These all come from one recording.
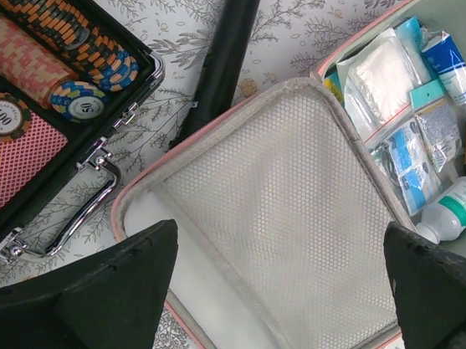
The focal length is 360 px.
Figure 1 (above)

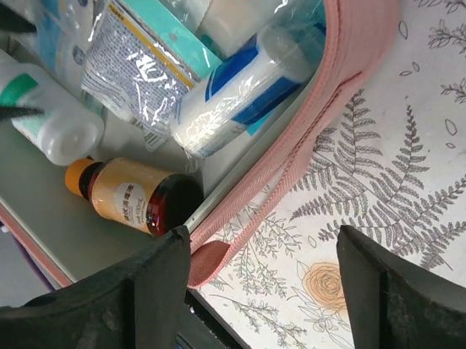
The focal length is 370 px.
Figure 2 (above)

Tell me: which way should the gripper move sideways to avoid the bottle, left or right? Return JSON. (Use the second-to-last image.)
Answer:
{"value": "left"}
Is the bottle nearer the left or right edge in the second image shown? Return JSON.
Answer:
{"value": "left"}
